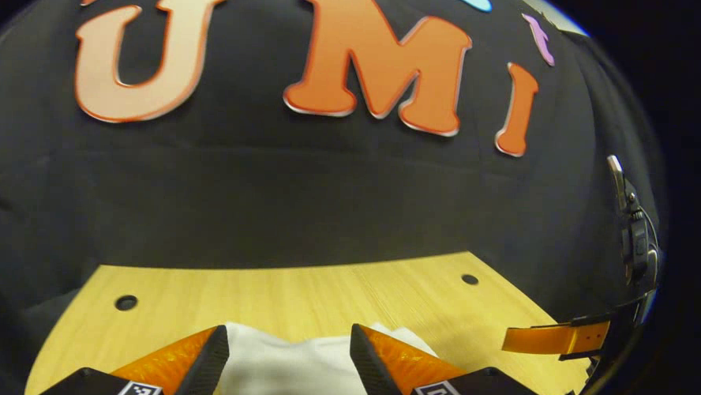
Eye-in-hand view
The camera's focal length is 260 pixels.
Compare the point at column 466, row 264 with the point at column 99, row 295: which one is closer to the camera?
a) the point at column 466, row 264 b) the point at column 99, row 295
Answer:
b) the point at column 99, row 295
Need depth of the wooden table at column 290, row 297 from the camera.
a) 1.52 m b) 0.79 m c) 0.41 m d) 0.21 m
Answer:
c) 0.41 m
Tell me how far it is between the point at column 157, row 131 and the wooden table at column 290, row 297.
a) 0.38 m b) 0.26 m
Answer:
a) 0.38 m
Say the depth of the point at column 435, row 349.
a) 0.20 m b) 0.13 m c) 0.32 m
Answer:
c) 0.32 m
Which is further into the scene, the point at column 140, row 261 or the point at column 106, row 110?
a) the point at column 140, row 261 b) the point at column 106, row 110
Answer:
a) the point at column 140, row 261
